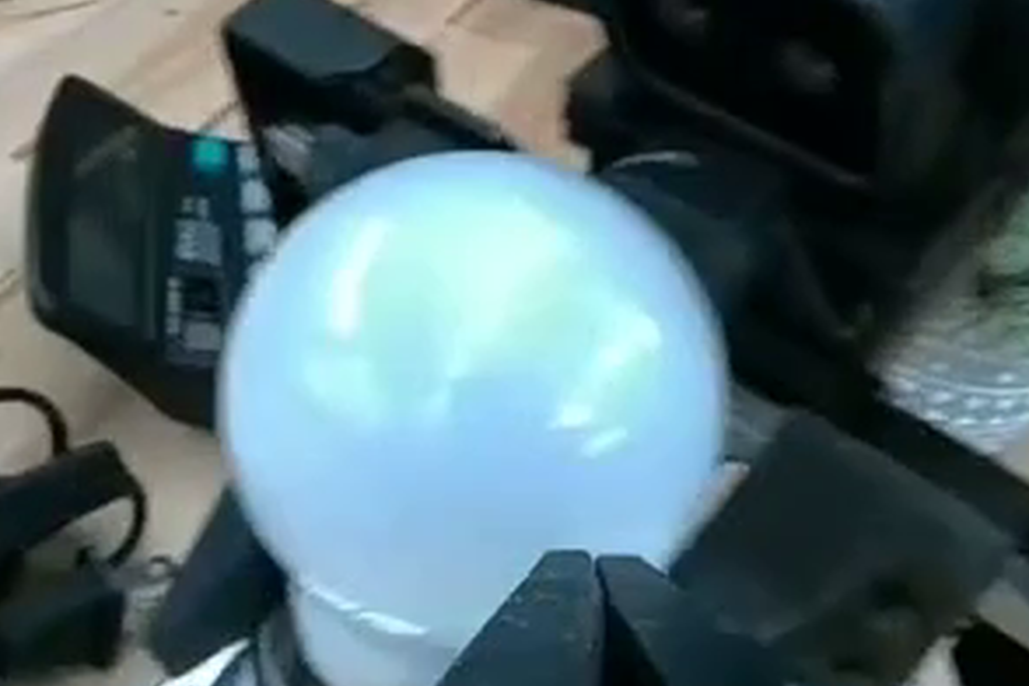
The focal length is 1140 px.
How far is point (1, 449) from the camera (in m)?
0.280
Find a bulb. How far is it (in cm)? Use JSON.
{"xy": [470, 372], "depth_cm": 11.9}
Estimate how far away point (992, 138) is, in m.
0.143
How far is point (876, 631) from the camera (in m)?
0.135
